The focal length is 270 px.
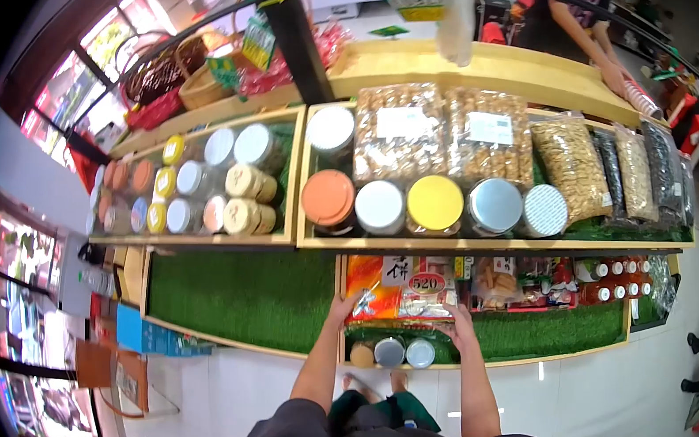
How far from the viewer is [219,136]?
589 millimetres

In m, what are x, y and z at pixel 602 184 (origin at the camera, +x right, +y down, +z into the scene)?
(0.532, -0.091, 0.389)

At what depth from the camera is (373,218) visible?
0.42 metres

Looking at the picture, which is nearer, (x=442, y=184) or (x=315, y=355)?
(x=442, y=184)

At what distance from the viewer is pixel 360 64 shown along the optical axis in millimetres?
765

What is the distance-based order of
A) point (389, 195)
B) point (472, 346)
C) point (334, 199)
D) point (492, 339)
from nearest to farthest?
point (389, 195) → point (334, 199) → point (472, 346) → point (492, 339)

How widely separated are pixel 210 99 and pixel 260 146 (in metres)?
0.42

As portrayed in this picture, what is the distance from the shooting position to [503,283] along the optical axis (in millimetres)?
686

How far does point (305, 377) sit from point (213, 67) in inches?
30.85

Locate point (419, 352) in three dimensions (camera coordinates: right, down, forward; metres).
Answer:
(0.199, 0.395, 0.716)

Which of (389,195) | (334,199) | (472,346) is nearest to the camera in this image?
(389,195)

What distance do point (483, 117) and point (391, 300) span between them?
0.51 m

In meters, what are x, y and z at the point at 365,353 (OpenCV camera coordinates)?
(0.039, 0.394, 0.727)

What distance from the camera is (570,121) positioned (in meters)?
0.43

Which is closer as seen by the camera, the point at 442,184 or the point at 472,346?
the point at 442,184

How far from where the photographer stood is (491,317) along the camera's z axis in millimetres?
804

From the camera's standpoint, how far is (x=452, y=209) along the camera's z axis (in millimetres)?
418

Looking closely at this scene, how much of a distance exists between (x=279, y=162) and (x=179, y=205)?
255mm

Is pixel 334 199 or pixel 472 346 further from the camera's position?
pixel 472 346

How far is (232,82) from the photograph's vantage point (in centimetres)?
62.9

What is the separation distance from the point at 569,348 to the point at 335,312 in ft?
2.93

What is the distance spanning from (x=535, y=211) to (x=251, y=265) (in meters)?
0.99

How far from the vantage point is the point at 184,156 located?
577 millimetres
